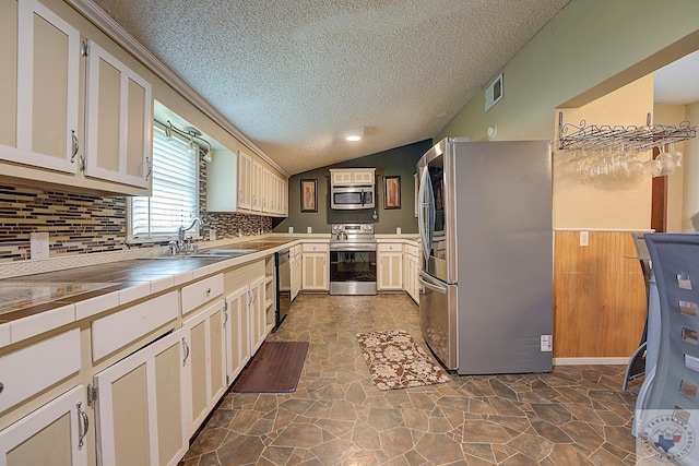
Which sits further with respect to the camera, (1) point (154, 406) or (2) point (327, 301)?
(2) point (327, 301)

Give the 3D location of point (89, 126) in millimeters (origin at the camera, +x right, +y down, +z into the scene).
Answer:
(-1144, -470, 1312)

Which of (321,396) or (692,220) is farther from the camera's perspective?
(692,220)

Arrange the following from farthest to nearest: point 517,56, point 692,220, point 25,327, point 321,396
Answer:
1. point 692,220
2. point 517,56
3. point 321,396
4. point 25,327

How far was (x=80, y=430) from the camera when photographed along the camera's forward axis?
2.89 feet

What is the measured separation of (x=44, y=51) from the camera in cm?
112

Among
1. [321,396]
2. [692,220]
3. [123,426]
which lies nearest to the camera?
[123,426]

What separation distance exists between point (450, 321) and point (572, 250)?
1136 mm

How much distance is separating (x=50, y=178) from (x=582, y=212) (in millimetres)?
3239

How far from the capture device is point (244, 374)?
2291 mm

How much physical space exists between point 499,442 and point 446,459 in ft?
1.09

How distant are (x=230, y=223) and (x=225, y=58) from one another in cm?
220

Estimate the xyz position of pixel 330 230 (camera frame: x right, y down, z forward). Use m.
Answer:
(-0.36, -0.04, 5.61)

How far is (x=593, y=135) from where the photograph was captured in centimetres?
205

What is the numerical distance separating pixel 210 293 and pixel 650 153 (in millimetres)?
3363

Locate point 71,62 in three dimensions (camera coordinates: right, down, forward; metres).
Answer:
(-1.14, -0.70, 1.23)

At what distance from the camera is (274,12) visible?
1613mm

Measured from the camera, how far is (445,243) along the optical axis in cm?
235

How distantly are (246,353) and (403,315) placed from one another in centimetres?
212

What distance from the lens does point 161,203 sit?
233 cm

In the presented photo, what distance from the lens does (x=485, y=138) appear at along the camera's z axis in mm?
3336

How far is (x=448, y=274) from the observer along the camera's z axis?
2.30m

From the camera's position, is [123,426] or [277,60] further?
[277,60]
